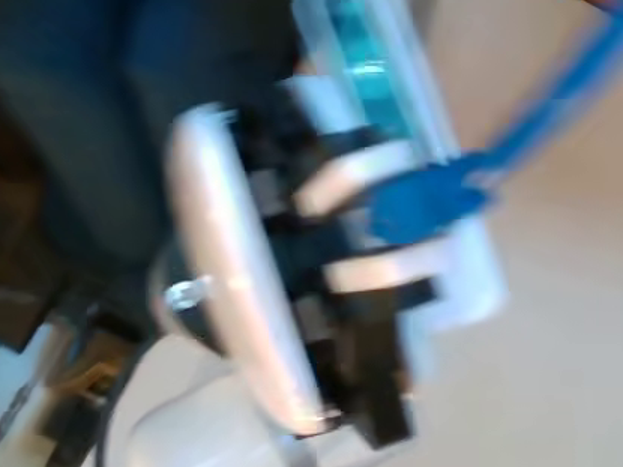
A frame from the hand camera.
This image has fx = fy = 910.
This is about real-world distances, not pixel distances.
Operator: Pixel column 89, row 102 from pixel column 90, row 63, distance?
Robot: 0.2ft
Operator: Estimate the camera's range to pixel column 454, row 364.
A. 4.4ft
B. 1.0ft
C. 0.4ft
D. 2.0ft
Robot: A.
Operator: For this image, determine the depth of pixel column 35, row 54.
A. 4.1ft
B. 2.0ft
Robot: A.
